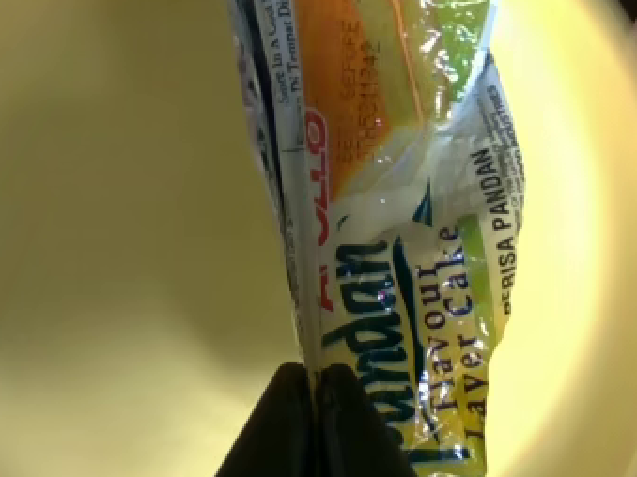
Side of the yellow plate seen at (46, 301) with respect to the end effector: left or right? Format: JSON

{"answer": "left"}

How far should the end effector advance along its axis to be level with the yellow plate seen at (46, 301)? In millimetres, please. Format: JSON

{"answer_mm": 37}

